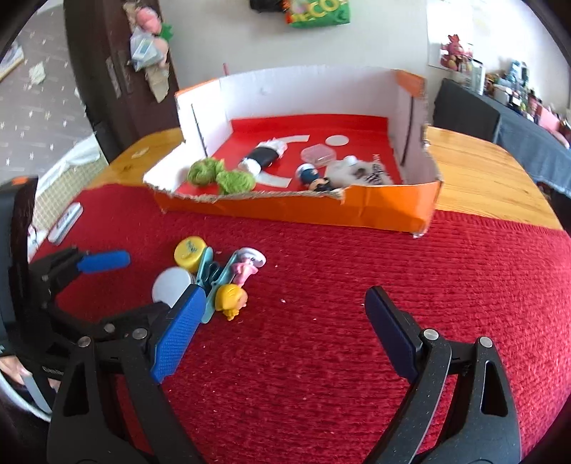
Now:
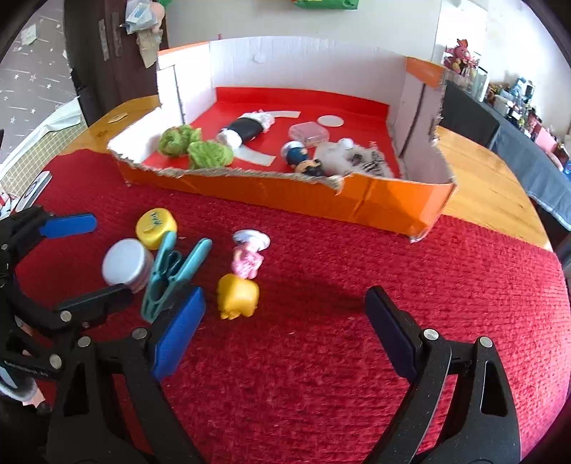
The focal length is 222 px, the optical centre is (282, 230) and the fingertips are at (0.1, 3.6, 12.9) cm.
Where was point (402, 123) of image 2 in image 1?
[400, 133]
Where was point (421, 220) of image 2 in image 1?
[418, 217]
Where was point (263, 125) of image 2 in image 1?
[278, 152]
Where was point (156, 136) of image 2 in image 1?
[183, 168]
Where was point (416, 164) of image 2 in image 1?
[414, 170]
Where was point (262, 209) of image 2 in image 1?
[284, 223]
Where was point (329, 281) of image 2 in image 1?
[343, 276]
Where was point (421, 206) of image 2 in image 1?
[414, 205]
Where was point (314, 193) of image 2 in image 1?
[324, 206]
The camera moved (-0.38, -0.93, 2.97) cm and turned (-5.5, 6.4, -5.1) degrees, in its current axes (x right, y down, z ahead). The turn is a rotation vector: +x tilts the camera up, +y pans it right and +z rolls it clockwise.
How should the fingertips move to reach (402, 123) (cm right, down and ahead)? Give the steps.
In image 1: (400, 133)
Lens distortion: large, but it has little effect on this depth
Without the rotation = (400, 133) rotated by (5.5, -6.4, 5.1) degrees = (383, 123)
Parallax in x = 383 - 402 = -19 px
Pixels from centre = 383 - 282 = 101 px
Depth = (focal length × move right - pixels from centre × move ahead) / parallax = (222 × (-0.38) - 101 × 2.97) / (-19) = (-84.36 - 299.97) / (-19) = -384.33 / (-19) = 20.2 cm
Right of the camera ≈ 13.5 cm
Down from the camera ≈ -12.1 cm
From the fingertips = (right, down, depth) - fingertips = (13.5, -12.1, 20.2) - (0.1, 3.6, 12.9) = (13.4, -15.7, 7.3) cm
Between the fingers? no
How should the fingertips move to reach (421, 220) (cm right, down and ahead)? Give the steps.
In image 1: (418, 217)
Lens distortion: large, but it has little effect on this depth
Without the rotation = (418, 217) rotated by (5.5, -6.4, 5.1) degrees = (388, 207)
Parallax in x = 388 - 421 = -33 px
Pixels from centre = 388 - 282 = 106 px
Depth = (focal length × move right - pixels from centre × move ahead) / parallax = (222 × (-0.38) - 106 × 2.97) / (-33) = (-84.36 - 314.82) / (-33) = -399.18 / (-33) = 12.1 cm
Right of the camera ≈ 8.9 cm
Down from the camera ≈ -0.6 cm
From the fingertips = (right, down, depth) - fingertips = (8.9, -0.6, 12.1) - (0.1, 3.6, 12.9) = (8.8, -4.2, -0.8) cm
Between the fingers? no
